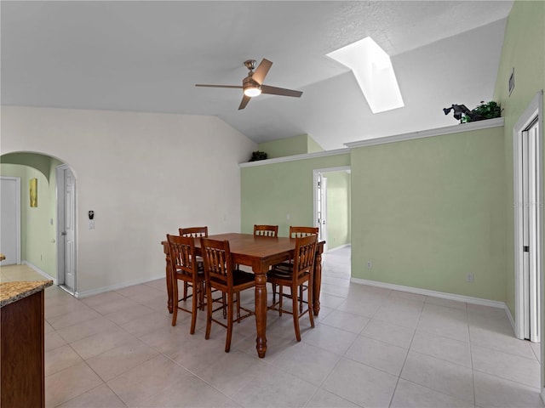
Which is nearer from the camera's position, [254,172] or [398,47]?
[398,47]

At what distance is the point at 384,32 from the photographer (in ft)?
10.5

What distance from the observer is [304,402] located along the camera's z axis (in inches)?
69.4

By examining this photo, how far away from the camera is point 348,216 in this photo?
8555mm

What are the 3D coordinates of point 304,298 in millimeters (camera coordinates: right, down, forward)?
(442, 1315, 3668)

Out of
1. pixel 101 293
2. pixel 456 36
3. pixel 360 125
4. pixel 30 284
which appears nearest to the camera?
pixel 30 284

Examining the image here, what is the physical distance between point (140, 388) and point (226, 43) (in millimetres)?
3324

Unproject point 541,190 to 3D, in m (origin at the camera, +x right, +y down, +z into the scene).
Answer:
(1.96, -0.10, 1.93)

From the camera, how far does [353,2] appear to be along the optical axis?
2625mm

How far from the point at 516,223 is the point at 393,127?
3453 millimetres

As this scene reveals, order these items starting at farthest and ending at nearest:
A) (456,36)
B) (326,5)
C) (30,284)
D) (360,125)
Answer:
(360,125) > (456,36) > (326,5) > (30,284)

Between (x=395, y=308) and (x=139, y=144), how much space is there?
4.61 m

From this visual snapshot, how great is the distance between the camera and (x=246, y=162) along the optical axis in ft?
21.2

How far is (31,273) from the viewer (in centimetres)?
502

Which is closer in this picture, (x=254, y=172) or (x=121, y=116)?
(x=121, y=116)

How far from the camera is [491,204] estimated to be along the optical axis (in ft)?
10.9

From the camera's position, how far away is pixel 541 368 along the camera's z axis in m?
1.81

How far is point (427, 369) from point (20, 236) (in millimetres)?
7526

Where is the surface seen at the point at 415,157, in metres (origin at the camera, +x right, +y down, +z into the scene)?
(2.07, -0.67, 3.84)

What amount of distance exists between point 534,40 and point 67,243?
6.10m

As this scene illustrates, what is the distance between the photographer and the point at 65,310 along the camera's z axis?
11.0 ft

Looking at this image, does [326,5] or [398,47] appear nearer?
[326,5]

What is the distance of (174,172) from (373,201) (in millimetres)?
3591
